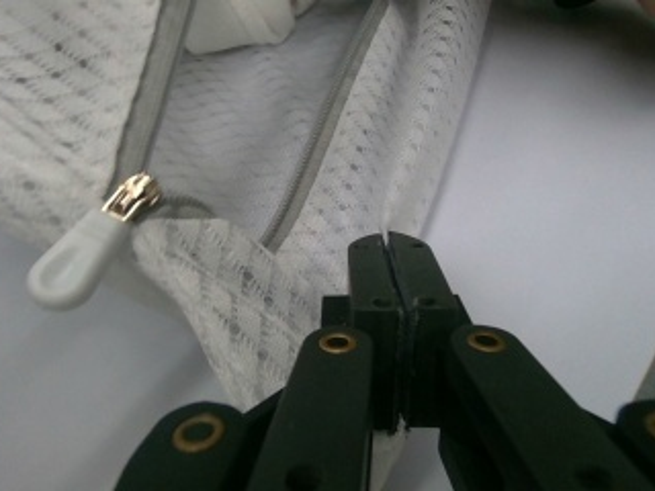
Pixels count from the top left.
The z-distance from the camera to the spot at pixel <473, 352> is 7 centimeters.
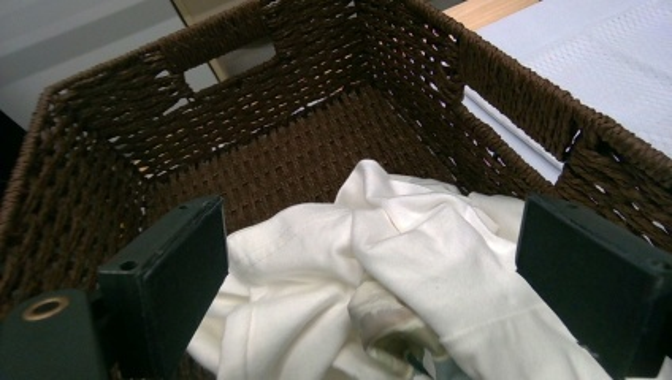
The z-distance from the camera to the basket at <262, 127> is 34 centimeters.
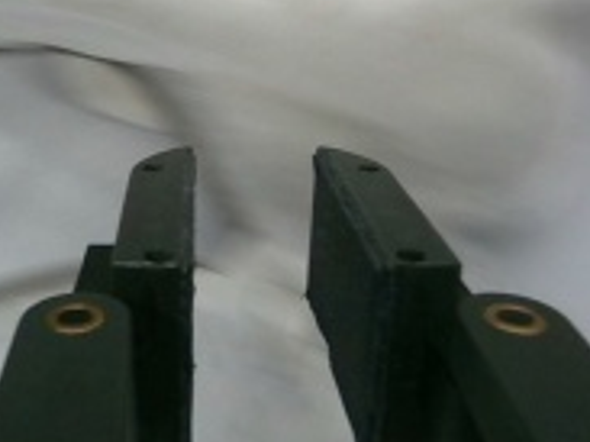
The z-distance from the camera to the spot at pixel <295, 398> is 16 centimeters.
